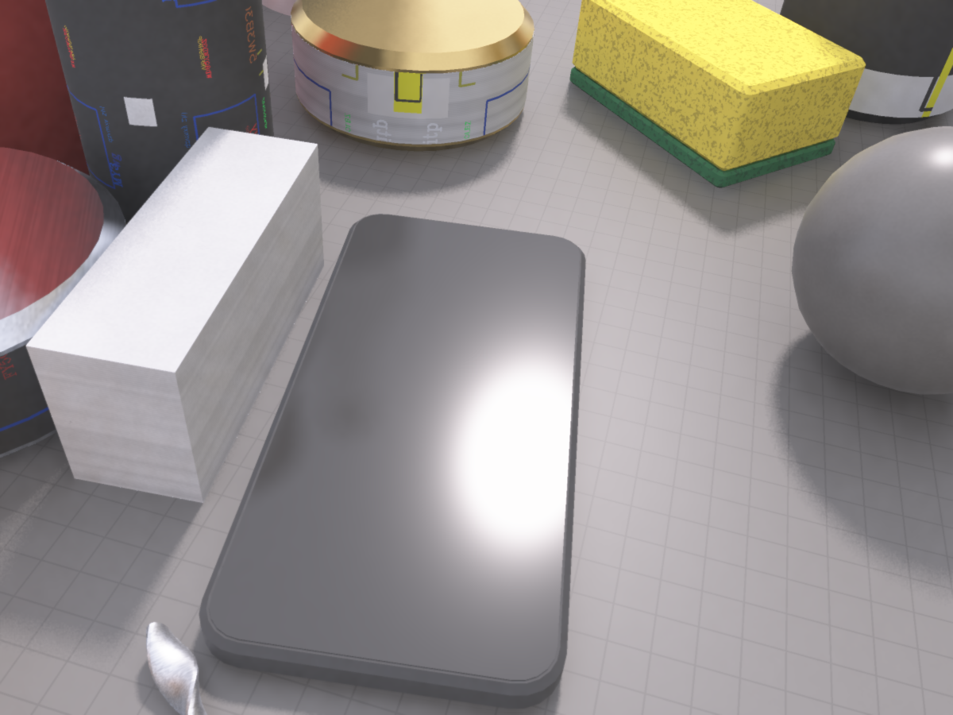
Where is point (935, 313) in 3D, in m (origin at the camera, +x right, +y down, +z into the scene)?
(0.100, -0.010, 0.193)

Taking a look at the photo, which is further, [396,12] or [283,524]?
[396,12]

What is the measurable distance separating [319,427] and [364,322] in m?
0.04

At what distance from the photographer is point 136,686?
0.523ft

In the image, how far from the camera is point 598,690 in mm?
165

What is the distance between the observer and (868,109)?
33.6 centimetres

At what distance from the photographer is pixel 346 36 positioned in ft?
0.93

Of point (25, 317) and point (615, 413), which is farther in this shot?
point (615, 413)

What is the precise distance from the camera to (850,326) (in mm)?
207

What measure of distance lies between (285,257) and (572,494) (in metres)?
0.09

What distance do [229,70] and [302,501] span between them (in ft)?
0.38

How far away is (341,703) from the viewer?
0.16m

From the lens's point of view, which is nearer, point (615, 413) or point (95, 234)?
point (95, 234)

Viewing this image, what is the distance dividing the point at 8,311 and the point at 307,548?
7.7 cm

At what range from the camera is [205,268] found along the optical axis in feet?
0.61

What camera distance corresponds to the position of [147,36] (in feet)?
0.69

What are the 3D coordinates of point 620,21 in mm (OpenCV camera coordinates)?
(51, -119, 315)
